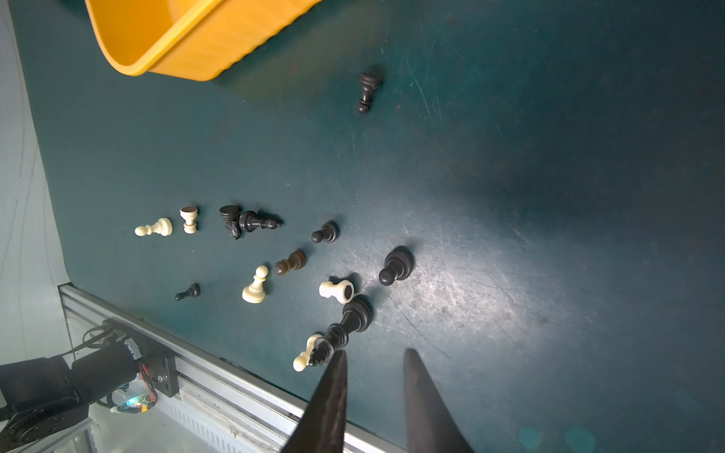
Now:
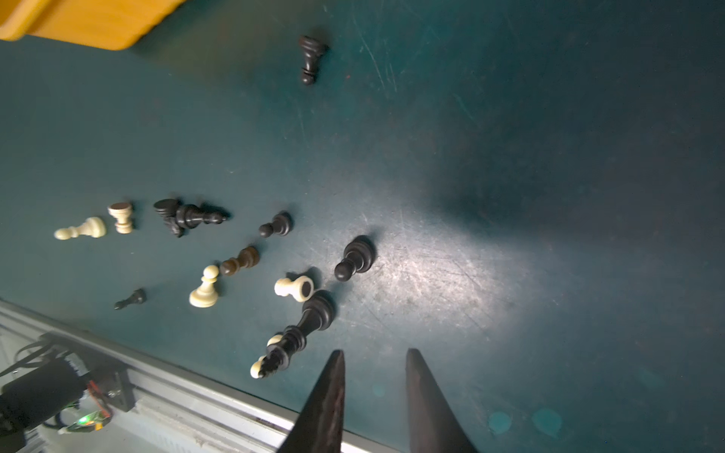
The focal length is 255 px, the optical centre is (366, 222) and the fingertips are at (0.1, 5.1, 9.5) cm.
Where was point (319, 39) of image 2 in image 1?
[376, 76]
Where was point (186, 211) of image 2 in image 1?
[247, 216]
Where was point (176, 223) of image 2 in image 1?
[237, 226]
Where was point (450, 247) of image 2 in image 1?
[485, 261]
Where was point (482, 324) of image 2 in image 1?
[514, 336]
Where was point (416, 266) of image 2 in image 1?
[452, 277]
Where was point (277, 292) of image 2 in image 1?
[321, 293]
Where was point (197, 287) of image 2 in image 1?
[249, 285]
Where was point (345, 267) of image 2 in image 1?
[388, 273]
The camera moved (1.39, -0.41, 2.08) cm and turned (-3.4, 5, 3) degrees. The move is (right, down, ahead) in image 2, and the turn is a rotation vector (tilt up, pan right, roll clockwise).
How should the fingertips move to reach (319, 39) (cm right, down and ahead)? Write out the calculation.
Match in image 1: (376, 76)
Lens distortion: small
With the camera's turn undone = (376, 76) rotated by (3.4, -5, -3) degrees = (345, 55)
Disparity in x = 345 − 319 = 26 px
Pixels from centre = 345 − 366 = -21 px
Depth = (focal length × move right − pixels from centre × move ahead) ÷ disparity = (255 × 1.39 − (-21) × 2.08) ÷ 26 = (354.45 − (-43.68)) ÷ 26 = 398.13 ÷ 26 = 15.3 cm
Right of the camera ≈ -2.8 cm
Down from the camera ≈ -10.2 cm
From the fingertips = (right, down, depth) − fingertips = (-2.8, -10.2, 15.3) − (0.1, 5.1, 9.5) = (-2.9, -15.3, 5.8) cm
Between the fingers? no
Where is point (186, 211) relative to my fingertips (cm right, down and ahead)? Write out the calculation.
Match in image 1: (247, 216)
Lens distortion: small
With the camera's turn undone = (247, 216) rotated by (3.4, -5, -3) degrees = (218, 207)
Disparity in x = 218 − 186 = 32 px
Pixels from centre = 218 − 366 = -148 px
Depth = (focal length × move right − pixels from centre × move ahead) ÷ disparity = (255 × 1.39 − (-148) × 2.08) ÷ 32 = (354.45 − (-307.84)) ÷ 32 = 662.29 ÷ 32 = 20.7 cm
Right of the camera = (x − centre x) × depth ÷ focal length = (186 − 366) × 20.7 ÷ 255 = -14.6 cm
Down from the camera = (y − centre y) × depth ÷ focal length = (211 − 222) × 20.7 ÷ 255 = -0.9 cm
From the fingertips = (right, down, depth) − fingertips = (-14.6, -0.9, 20.7) − (0.1, 5.1, 9.5) = (-14.7, -6.0, 11.2) cm
Between the fingers? no
